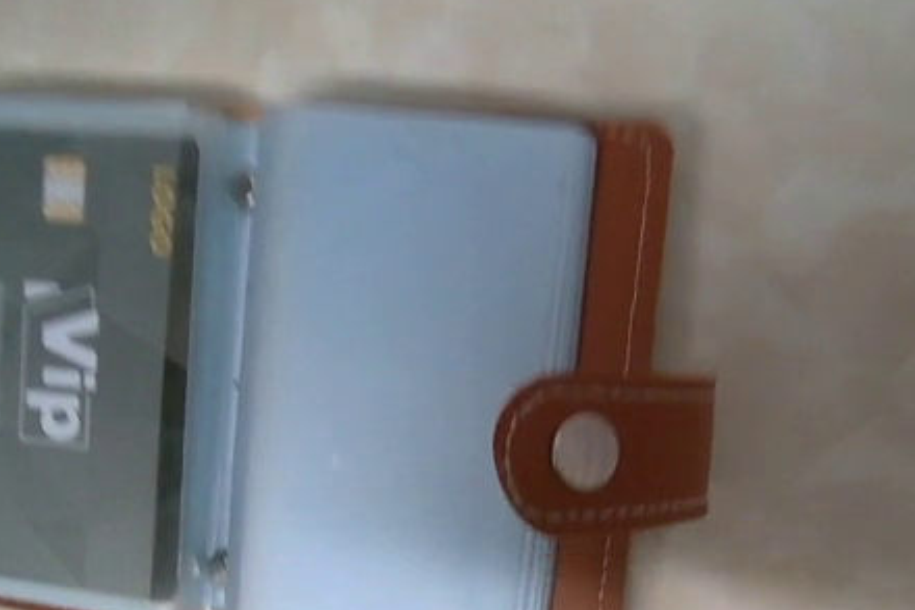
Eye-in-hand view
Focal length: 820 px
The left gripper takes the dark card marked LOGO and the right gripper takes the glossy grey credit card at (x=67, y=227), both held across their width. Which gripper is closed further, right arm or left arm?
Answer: left arm
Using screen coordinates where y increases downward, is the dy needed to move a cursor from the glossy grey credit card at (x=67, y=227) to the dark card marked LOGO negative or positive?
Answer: positive
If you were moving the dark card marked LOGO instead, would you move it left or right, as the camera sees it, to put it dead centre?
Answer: right
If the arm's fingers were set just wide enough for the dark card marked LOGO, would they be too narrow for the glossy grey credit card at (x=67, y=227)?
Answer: yes
